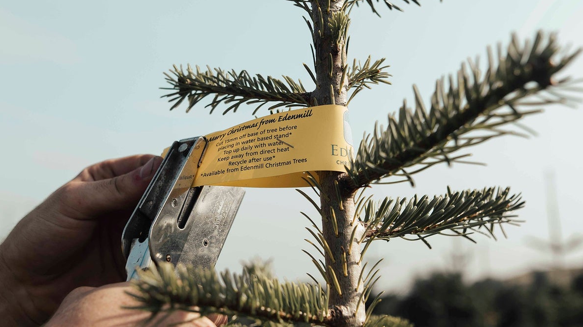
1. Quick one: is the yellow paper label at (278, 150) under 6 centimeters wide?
yep
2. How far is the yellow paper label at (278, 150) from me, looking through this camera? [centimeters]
32.6 centimeters
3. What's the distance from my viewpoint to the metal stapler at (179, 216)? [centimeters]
37.0 centimeters
